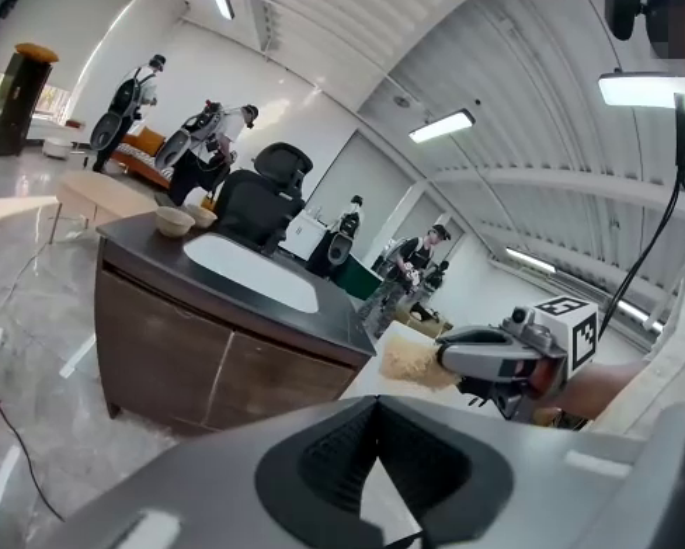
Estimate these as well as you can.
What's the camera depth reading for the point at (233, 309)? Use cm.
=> ~48 cm
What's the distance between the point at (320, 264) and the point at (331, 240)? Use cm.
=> ~45 cm
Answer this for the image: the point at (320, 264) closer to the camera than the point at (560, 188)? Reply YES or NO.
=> NO
